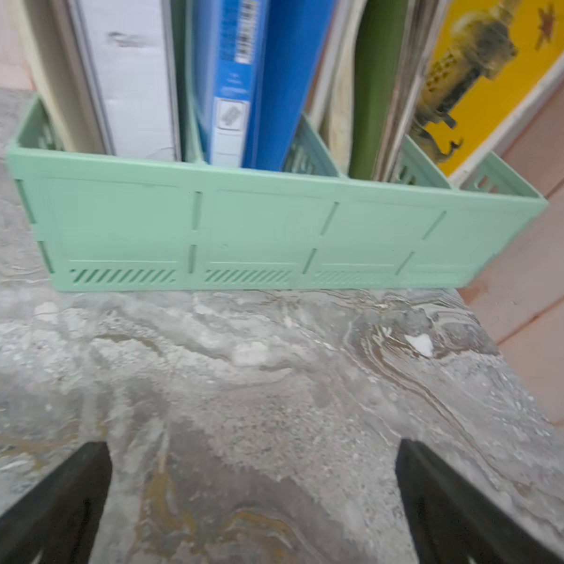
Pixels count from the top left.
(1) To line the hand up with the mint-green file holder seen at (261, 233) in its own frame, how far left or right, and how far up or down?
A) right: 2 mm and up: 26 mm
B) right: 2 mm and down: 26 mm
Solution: A)
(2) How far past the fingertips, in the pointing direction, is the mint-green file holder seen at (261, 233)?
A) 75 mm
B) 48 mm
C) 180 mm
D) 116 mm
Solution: D)
